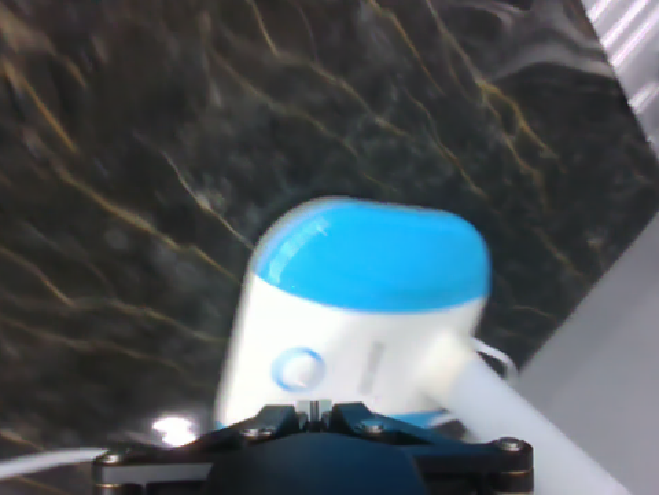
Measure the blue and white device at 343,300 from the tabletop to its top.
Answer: It's 1.4 inches tall.
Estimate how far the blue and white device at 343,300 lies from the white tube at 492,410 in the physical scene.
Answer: Looks like 3.8 inches.
